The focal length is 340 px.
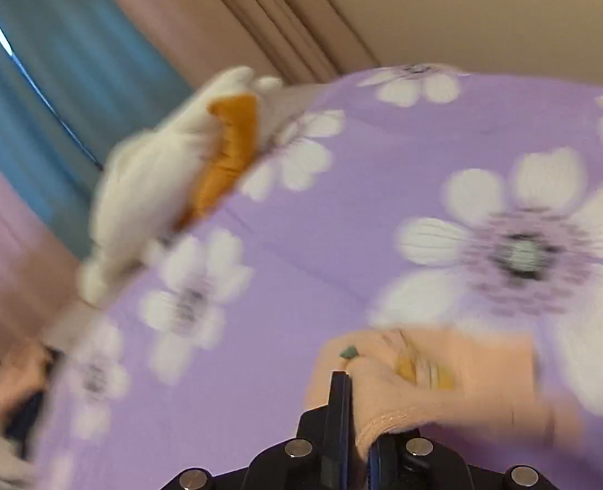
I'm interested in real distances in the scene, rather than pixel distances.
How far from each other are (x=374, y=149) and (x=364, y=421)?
44.9 cm

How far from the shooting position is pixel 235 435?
26.2 cm

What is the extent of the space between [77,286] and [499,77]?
1.64 meters

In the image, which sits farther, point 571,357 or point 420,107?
point 420,107

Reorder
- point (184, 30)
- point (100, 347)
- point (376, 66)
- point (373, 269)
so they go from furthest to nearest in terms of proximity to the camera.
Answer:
point (376, 66) → point (184, 30) → point (100, 347) → point (373, 269)

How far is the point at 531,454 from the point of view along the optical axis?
113mm

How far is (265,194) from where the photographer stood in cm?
56.1

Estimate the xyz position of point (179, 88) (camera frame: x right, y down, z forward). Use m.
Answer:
(-0.502, -0.630, 1.214)

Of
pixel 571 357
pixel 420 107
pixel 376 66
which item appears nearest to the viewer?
pixel 571 357

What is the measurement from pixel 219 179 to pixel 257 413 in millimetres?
438

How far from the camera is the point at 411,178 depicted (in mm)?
380

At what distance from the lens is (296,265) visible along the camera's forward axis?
1.309ft

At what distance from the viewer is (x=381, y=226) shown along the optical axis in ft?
1.14

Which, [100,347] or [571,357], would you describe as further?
[100,347]

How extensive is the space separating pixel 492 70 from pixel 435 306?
986mm

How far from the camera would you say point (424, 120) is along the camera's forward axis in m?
0.47

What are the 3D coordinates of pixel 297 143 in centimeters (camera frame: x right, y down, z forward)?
(-1.0, -17.5, 57.8)

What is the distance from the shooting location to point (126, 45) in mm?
1088

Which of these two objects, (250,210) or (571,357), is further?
(250,210)

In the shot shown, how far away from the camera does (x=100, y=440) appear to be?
44.6cm

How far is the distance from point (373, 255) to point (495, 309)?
14.2 cm

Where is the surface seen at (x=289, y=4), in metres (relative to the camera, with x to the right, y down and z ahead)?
(-0.096, -1.018, 1.188)

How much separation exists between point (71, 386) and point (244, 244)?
53.3cm
